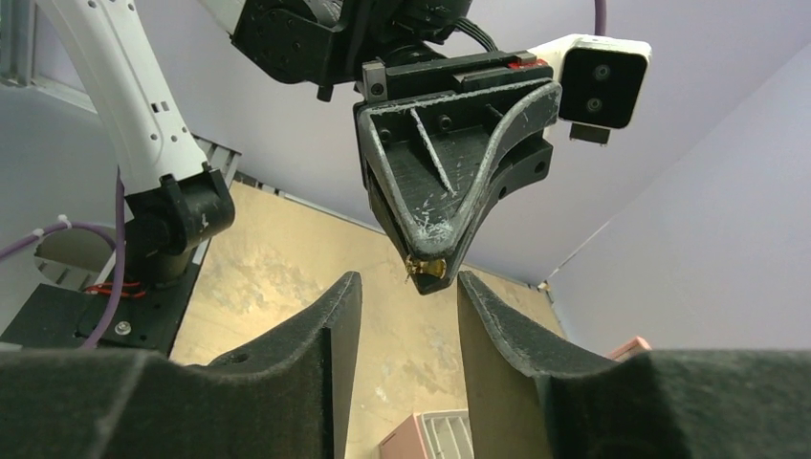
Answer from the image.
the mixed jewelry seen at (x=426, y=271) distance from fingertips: 0.7 centimeters.
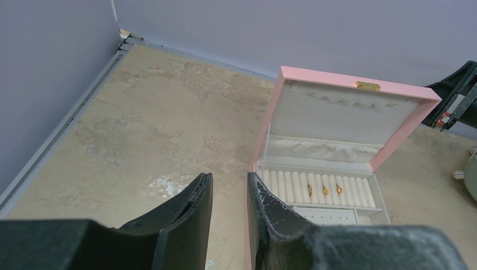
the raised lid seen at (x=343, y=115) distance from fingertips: 27.4 centimeters.
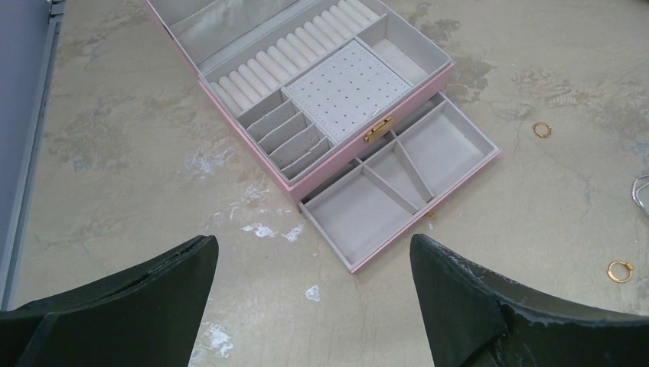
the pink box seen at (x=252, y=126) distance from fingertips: 22.4 centimeters.
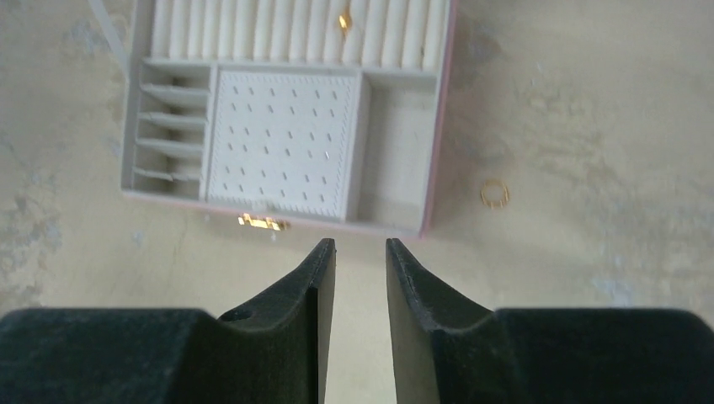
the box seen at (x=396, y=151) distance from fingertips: 12.9 centimeters.
